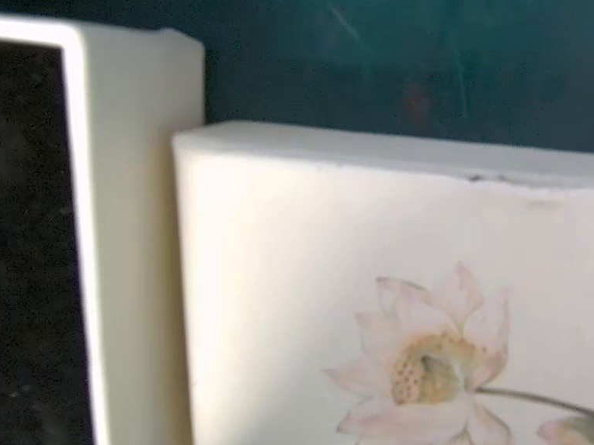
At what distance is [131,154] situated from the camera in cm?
8.3

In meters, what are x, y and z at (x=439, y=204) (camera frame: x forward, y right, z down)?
(0.070, 0.020, -0.002)

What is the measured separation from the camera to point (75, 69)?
0.244 ft

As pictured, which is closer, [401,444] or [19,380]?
[401,444]

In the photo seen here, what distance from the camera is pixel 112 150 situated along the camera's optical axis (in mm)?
79

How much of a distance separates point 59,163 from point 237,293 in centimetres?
3.3

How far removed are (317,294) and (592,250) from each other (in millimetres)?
40

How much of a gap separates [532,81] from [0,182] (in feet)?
0.286

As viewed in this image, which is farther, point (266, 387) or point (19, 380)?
point (19, 380)

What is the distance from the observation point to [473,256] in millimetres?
70

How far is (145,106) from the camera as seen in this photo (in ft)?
0.282

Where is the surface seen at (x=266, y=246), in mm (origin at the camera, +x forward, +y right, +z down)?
(79, -3, 4)

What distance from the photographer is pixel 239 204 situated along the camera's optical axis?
79 millimetres

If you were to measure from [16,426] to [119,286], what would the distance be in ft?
0.140

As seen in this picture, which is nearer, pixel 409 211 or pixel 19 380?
pixel 409 211

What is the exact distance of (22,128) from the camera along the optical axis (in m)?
0.092

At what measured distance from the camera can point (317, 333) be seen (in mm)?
79

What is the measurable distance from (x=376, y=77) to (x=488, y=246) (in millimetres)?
39

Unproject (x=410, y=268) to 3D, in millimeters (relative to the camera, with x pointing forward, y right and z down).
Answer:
(73, 17, 6)

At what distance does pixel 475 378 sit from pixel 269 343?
3.2 centimetres

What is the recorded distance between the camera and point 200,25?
4.00 inches
